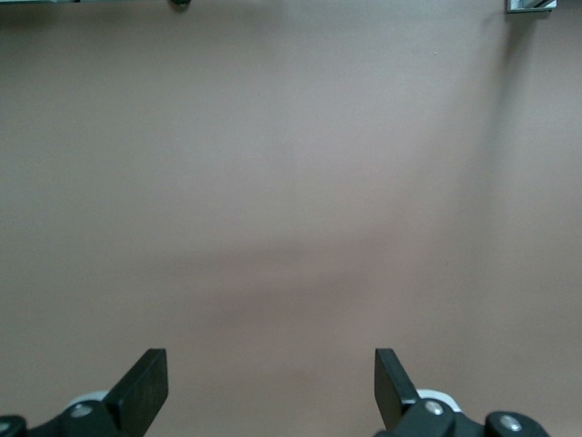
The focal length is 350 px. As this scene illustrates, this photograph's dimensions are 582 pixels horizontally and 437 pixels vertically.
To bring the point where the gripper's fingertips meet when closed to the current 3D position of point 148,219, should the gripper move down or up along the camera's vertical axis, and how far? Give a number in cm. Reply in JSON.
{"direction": "up", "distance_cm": 6.6}

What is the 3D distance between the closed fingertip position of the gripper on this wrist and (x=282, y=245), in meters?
0.43

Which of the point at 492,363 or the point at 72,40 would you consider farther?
the point at 492,363

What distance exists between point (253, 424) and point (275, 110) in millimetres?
547

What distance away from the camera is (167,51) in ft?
1.77

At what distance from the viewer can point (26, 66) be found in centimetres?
52.5

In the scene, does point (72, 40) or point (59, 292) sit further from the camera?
point (59, 292)

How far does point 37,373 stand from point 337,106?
26.19 inches

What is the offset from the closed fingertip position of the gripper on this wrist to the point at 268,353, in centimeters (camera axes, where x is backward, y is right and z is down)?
(-45.0, -3.4, 16.7)

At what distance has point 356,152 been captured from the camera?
58.5cm

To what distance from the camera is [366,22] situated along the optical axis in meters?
0.56

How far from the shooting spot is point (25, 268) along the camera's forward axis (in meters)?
0.56

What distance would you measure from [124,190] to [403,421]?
558 millimetres

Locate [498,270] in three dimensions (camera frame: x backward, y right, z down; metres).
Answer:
(-0.633, 0.370, 0.087)

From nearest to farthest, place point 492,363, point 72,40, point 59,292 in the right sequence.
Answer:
point 72,40, point 59,292, point 492,363

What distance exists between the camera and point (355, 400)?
0.64 metres

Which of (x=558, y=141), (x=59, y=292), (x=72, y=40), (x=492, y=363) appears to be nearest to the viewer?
(x=72, y=40)

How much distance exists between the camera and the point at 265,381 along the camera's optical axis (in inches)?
24.39

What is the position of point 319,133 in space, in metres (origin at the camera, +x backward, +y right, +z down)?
(-0.576, 0.042, -0.145)

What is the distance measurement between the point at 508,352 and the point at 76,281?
2.544 feet

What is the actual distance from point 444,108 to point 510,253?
0.937ft

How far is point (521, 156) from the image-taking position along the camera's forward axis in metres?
0.61

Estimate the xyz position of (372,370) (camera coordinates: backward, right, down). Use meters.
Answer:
(-0.634, 0.142, 0.266)

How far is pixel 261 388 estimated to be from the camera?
2.036 feet

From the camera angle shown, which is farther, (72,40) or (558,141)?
(558,141)

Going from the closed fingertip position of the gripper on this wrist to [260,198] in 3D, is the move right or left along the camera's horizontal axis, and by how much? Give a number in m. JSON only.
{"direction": "left", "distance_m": 0.044}

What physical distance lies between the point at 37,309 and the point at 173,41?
48.1 centimetres
